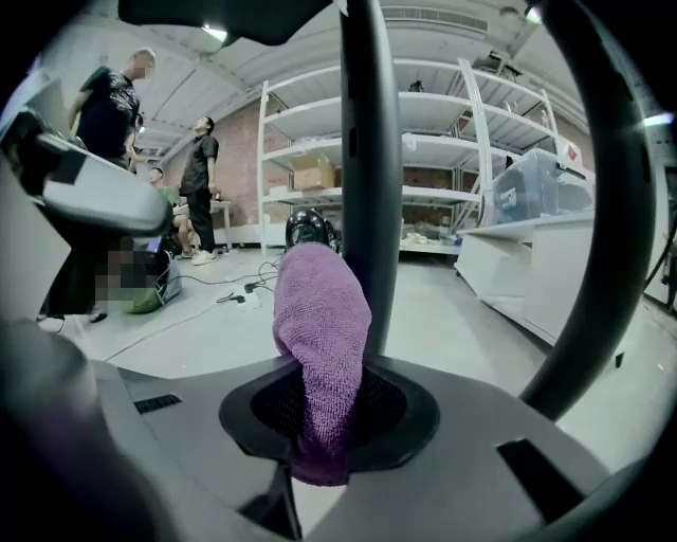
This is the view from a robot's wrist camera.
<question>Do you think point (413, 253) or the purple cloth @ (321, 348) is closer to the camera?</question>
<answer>Going with the purple cloth @ (321, 348).</answer>
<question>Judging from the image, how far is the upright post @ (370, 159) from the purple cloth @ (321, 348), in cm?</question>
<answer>Approximately 12.1 cm.</answer>
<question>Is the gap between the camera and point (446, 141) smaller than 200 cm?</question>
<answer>yes</answer>
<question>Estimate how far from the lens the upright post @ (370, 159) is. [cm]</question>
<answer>Roughly 9.7 cm from the viewpoint.</answer>
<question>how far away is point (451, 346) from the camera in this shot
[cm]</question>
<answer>The camera is 37.9 cm from point (451, 346).</answer>
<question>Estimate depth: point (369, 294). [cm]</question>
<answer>About 12.9 cm.</answer>
